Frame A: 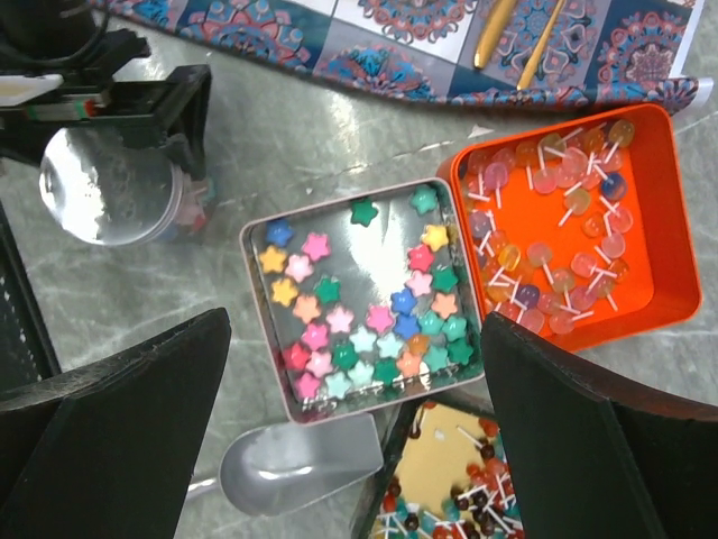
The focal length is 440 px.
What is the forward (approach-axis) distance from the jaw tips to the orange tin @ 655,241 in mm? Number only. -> 195
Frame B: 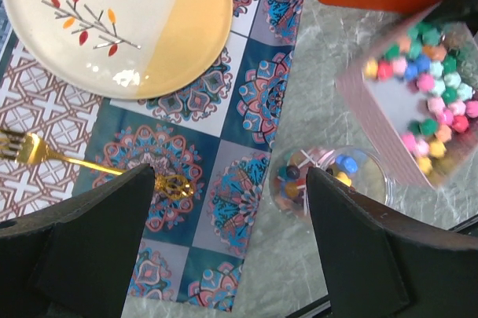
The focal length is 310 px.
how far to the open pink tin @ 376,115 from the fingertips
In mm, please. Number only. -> 266
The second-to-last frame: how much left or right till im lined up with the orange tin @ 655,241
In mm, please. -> 267 to the right
